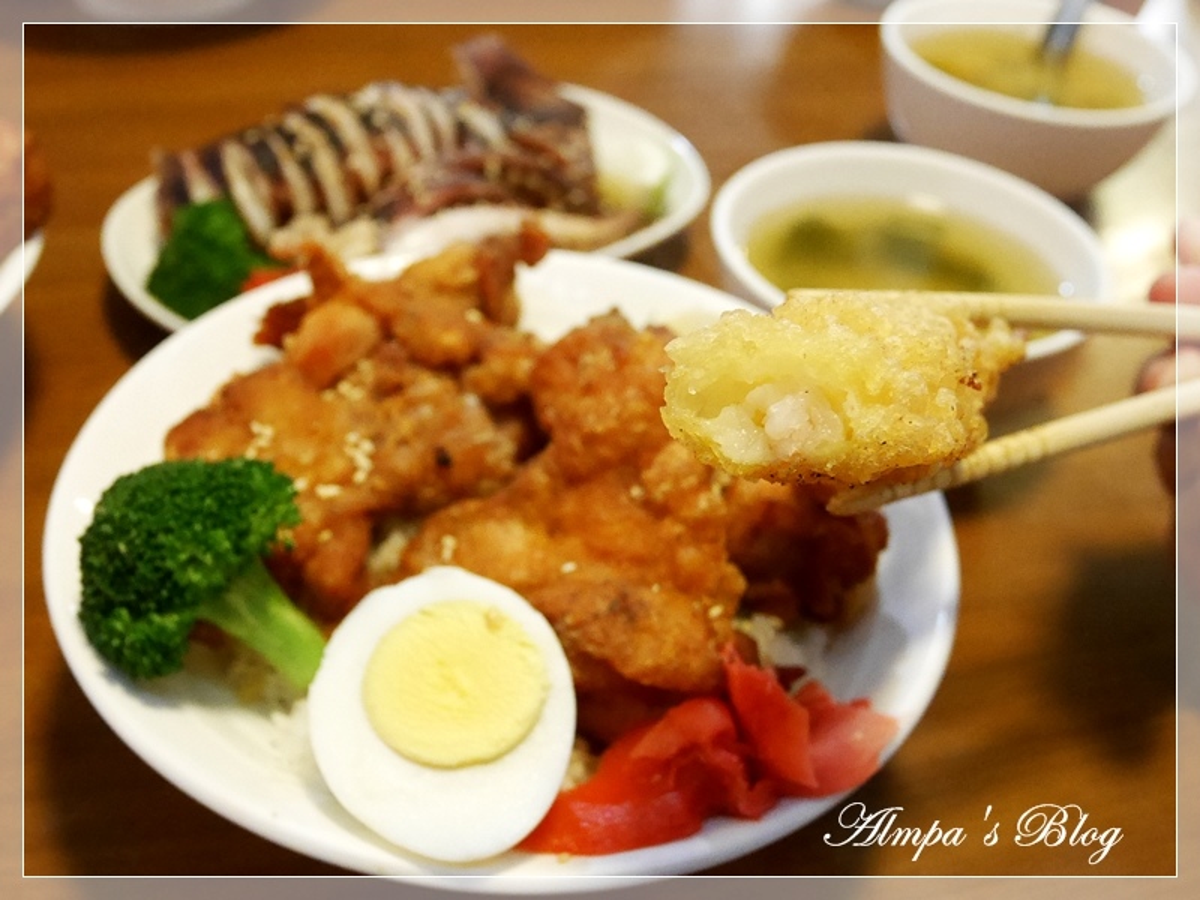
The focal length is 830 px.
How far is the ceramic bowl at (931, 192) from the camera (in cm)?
27.9
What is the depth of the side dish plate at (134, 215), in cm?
33.2
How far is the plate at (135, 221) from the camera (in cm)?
33.2
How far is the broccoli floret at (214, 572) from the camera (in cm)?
17.4
